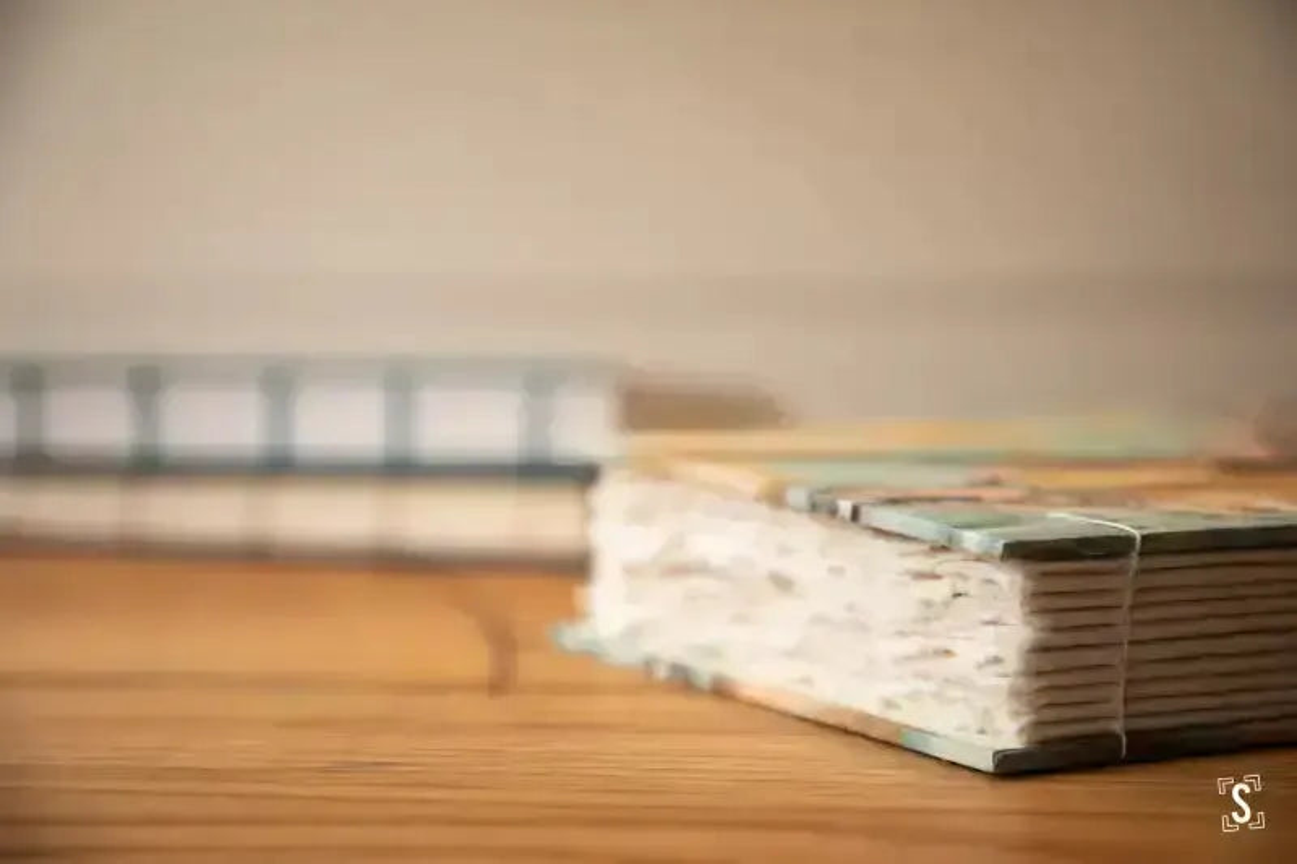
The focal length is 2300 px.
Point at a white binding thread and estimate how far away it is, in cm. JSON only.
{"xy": [1124, 607], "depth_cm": 40.3}
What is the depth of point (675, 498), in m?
0.492
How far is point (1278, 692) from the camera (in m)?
0.422
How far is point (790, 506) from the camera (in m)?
0.443
